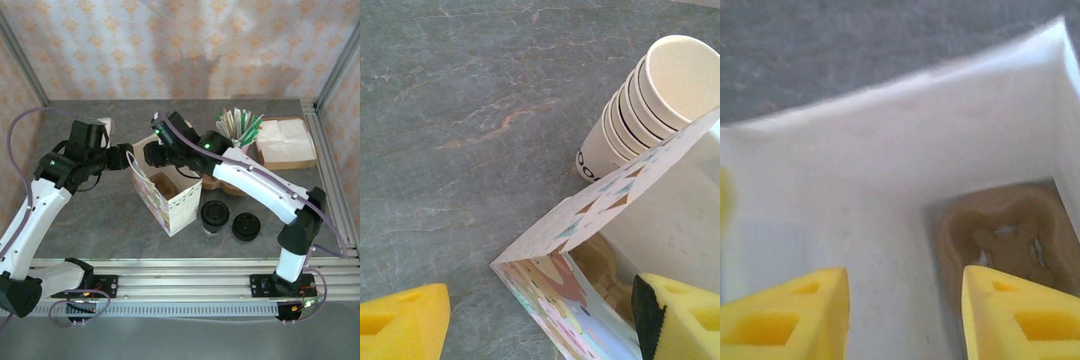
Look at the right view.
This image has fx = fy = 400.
Which direction and how far sideways to align the fingertips with the brown moulded pulp tray located at (x=1011, y=235)? Round it.
right 9 cm
How far is the brown moulded pulp tray located at (x=1011, y=235) in front of your fingers, counting only the gripper's forward direction? Round it.
18 cm
